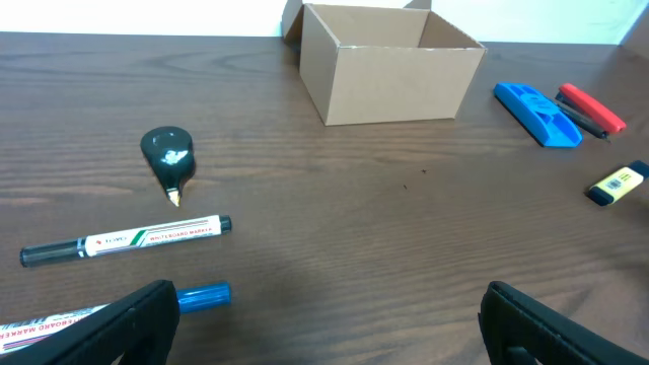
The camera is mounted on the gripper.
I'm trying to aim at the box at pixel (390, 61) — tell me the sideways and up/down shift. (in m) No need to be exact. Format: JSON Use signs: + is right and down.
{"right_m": 0.07, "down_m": -0.03}

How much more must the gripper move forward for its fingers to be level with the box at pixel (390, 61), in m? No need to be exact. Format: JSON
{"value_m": 0.30}

